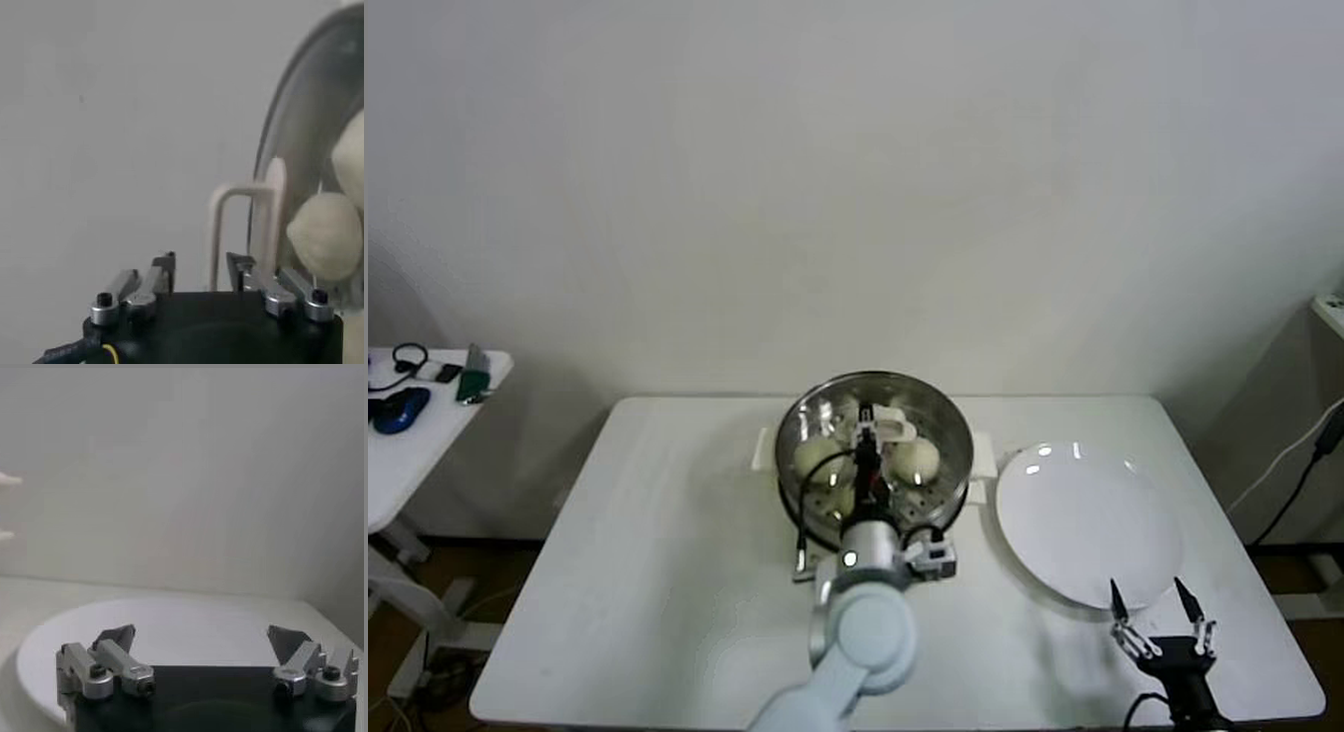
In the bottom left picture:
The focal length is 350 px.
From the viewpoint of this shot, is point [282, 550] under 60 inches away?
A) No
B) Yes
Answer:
B
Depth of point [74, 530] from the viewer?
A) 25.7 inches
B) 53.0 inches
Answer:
A
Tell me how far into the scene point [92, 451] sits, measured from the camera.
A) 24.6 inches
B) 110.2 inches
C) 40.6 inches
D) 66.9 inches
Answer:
A
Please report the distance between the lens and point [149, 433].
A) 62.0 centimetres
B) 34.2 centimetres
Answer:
A
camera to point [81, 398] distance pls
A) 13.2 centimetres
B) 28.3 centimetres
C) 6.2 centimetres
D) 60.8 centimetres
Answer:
D
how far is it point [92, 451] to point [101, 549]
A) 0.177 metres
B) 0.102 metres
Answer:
A
